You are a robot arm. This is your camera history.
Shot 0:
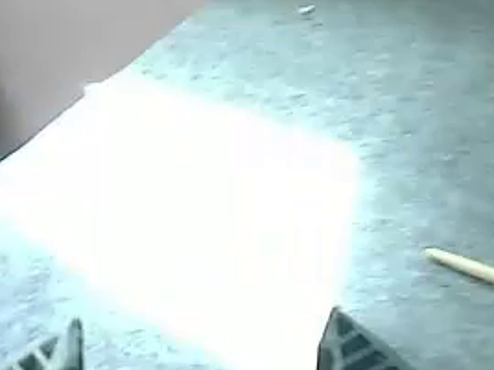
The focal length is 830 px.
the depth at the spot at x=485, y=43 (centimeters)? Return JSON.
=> {"value_cm": 47.3}
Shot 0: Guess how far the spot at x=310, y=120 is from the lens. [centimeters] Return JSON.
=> {"value_cm": 44.8}
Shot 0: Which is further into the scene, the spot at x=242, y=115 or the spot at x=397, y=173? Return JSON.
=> {"value": "spot at x=242, y=115"}
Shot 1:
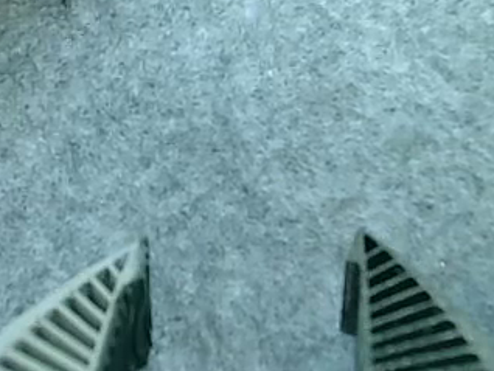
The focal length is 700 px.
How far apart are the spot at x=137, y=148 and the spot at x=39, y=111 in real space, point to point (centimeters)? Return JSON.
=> {"value_cm": 3.6}
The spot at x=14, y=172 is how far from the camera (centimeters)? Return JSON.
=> {"value_cm": 20.1}
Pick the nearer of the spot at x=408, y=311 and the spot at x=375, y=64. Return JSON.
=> {"value": "spot at x=408, y=311"}
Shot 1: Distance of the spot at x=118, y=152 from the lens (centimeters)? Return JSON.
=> {"value_cm": 19.6}
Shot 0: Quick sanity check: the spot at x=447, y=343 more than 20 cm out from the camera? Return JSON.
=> {"value": true}
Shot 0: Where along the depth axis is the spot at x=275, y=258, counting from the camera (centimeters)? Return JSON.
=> {"value_cm": 37.7}
